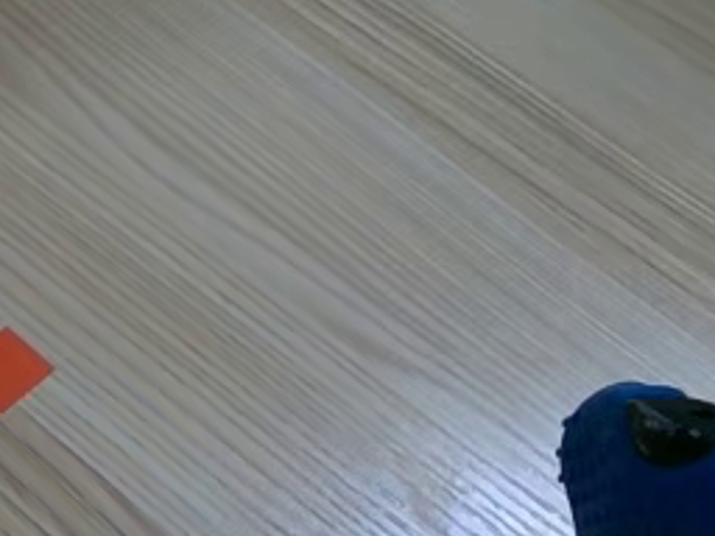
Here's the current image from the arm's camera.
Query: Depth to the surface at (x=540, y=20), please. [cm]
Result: 40.2 centimetres
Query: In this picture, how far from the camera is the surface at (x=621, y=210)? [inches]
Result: 14.5 inches
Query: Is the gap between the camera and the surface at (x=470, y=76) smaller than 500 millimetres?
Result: Yep
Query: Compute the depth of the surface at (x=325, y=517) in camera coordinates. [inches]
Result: 11.5 inches
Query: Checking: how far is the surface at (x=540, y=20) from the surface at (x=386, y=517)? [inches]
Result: 7.6 inches
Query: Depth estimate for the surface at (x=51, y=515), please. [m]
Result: 0.275 metres
